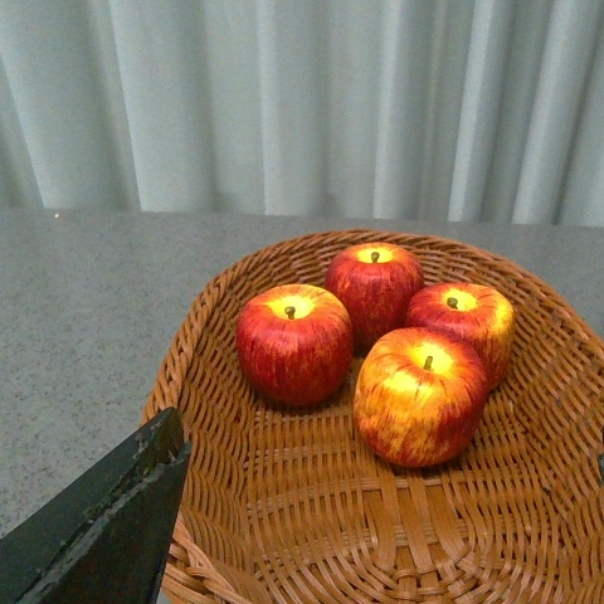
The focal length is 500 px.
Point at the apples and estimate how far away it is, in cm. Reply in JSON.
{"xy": [422, 394], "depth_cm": 24.2}
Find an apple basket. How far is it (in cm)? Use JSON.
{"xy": [316, 530], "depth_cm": 23.8}
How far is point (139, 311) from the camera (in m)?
0.436
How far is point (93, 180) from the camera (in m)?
0.672
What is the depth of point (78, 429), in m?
0.310
